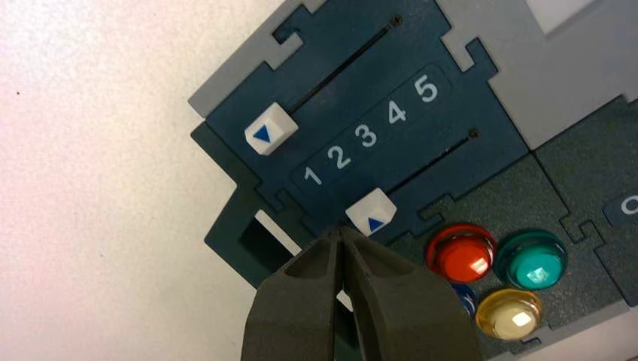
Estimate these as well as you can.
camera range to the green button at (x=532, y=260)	147 mm.
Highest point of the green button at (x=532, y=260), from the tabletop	99 mm.
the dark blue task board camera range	131 mm.
